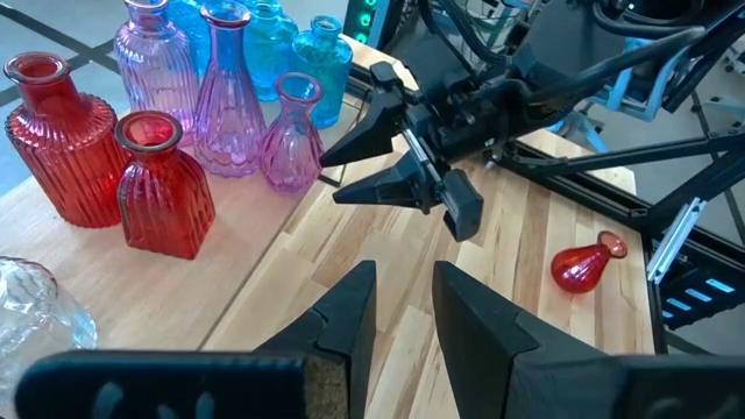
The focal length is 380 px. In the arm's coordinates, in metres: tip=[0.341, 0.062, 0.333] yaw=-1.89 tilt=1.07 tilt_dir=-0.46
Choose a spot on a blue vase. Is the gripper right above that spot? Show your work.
Blue vase: pixel (321, 51)
Going straight down, the gripper lands: below the picture
Gap right in the picture ≈ -0.040 m
Gap up in the picture ≈ 0.301 m
Picture right, in the arm's axes = (cos(yaw), sin(yaw)) = (cos(-1.89), sin(-1.89)) = (-0.314, -0.949)
Picture up, in the arm's axes = (-sin(yaw), cos(yaw)) = (0.949, -0.314)
Move = gap right × picture right + gap up × picture up = -0.040 × (-0.314, -0.949) + 0.301 × (0.949, -0.314) = (0.298, -0.057) m
Goal = tip + move = (0.341, 0.062) + (0.298, -0.057) = (0.639, 0.005) m
Distance to move = √(0.298² + (-0.057)²) = 0.303 m
Lined up (within 0.02 m)? 0.303 ≥ 0.02, so no
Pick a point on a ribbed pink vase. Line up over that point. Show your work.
Ribbed pink vase: pixel (293, 147)
Going straight down, the gripper lands: below the picture
Gap right in the picture ≈ -0.051 m
Gap up in the picture ≈ 0.198 m
Picture right, in the arm's axes = (cos(yaw), sin(yaw)) = (cos(-1.89), sin(-1.89)) = (-0.314, -0.949)
Picture up, in the arm's axes = (-sin(yaw), cos(yaw)) = (0.949, -0.314)
Move = gap right × picture right + gap up × picture up = -0.051 × (-0.314, -0.949) + 0.198 × (0.949, -0.314) = (0.204, -0.014) m
Goal = tip + move = (0.341, 0.062) + (0.204, -0.014) = (0.545, 0.048) m
Distance to move = √(0.204² + (-0.014)²) = 0.204 m
Lined up already (within 0.02 m)? 0.204 ≥ 0.02, so no
